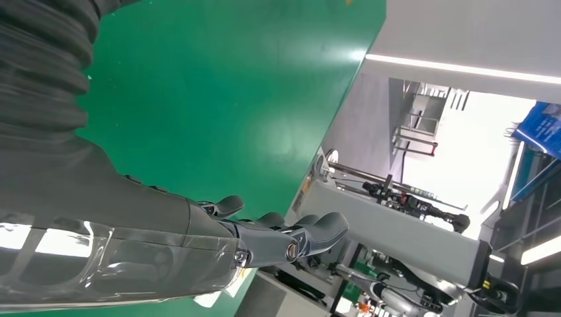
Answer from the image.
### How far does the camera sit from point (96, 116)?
roughly 30.6 cm

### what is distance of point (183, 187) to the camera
roughly 45.7 cm

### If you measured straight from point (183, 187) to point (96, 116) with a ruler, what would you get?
roughly 18.1 cm

